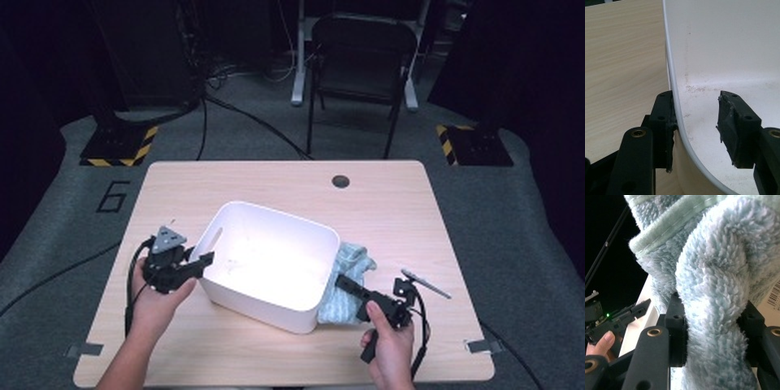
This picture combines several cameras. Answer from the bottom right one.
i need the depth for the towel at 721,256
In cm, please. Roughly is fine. roughly 7 cm
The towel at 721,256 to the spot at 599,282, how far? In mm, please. roughly 1386 mm
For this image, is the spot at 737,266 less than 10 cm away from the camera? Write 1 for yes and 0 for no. 1
